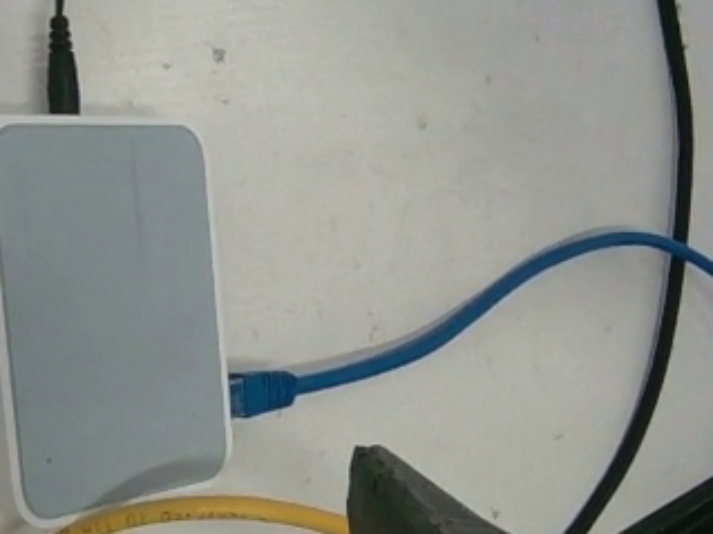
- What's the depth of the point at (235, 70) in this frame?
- The depth is 0.307 m.
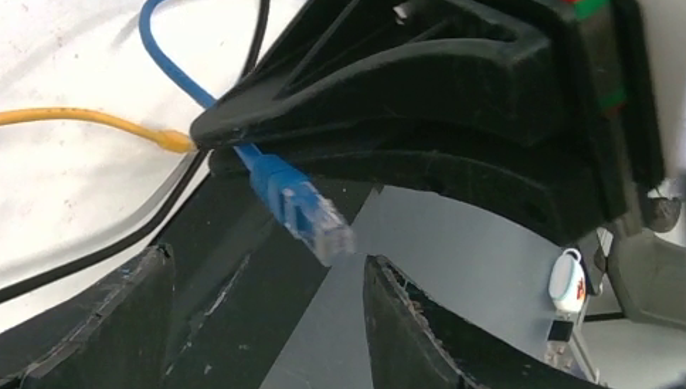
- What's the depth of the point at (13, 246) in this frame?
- The depth is 0.309 m.
